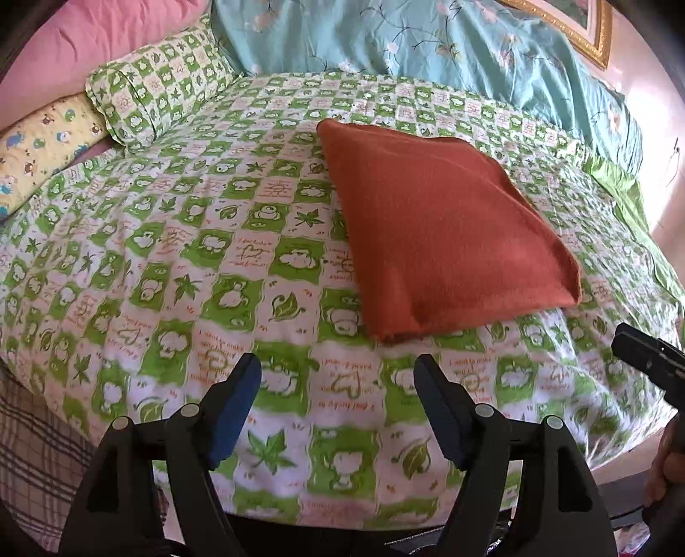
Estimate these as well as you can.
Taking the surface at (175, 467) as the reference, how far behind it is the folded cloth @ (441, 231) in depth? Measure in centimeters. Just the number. 13.8
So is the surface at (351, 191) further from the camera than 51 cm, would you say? no
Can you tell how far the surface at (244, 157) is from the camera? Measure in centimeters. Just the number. 29.7
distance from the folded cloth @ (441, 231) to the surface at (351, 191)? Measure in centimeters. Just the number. 8.0
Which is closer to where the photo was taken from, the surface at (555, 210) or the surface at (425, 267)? surface at (425, 267)
